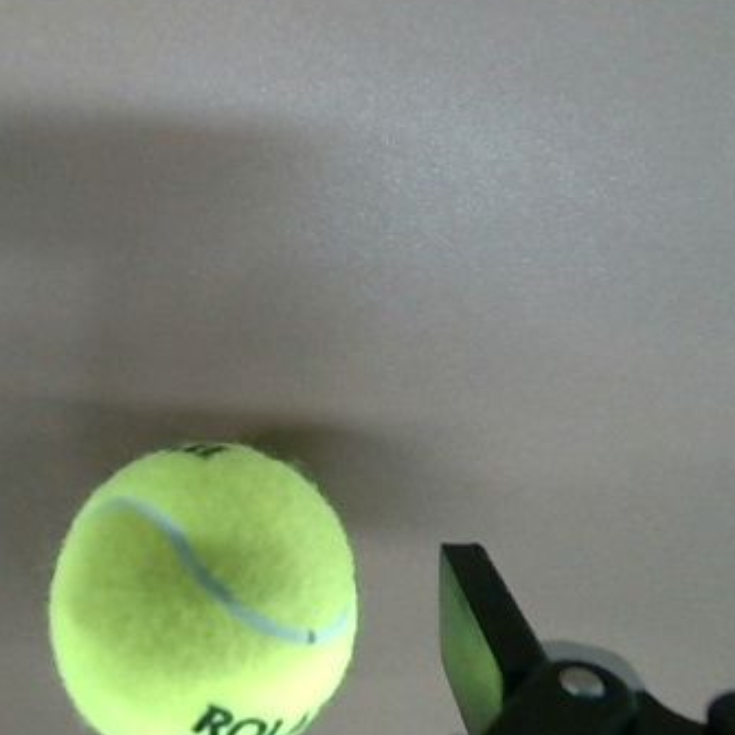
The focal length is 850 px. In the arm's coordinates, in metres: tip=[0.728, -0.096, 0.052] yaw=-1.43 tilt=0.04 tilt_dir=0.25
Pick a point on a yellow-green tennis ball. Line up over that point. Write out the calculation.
Yellow-green tennis ball: pixel (205, 600)
Where the gripper would land: (191, 556)
Gap right in the picture: about 0.002 m
Gap up in the picture: about -0.006 m
Picture right, in the arm's axes = (cos(yaw), sin(yaw)) = (cos(-1.43), sin(-1.43)) = (0.140, -0.990)
Picture up, in the arm's axes = (-sin(yaw), cos(yaw)) = (0.990, 0.140)
Move = gap right * picture right + gap up * picture up = 0.002 * (0.140, -0.990) + (-0.006) * (0.990, 0.140) = (-0.006, -0.003) m
Goal = tip + move = (0.728, -0.096) + (-0.006, -0.003) = (0.722, -0.099) m
Distance to move = sqrt((-0.006)^2 + (-0.003)^2) = 0.007 m
Already lined up (within 0.02 m)? 0.007 < 0.02, so yes
